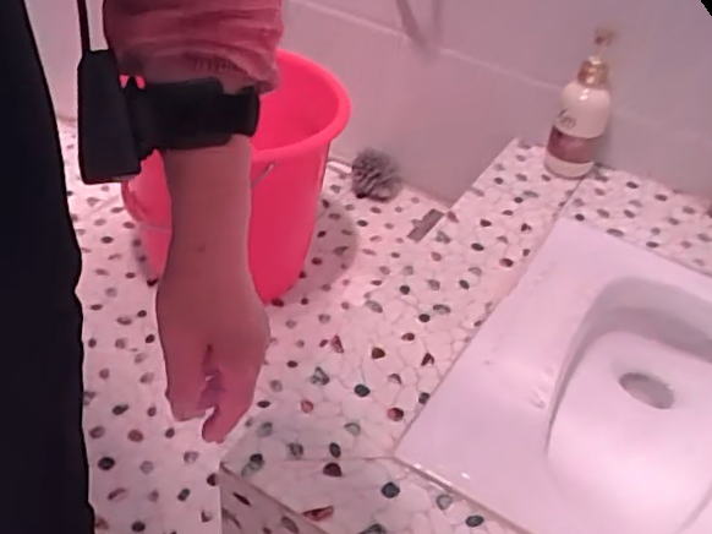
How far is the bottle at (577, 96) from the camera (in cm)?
104.7
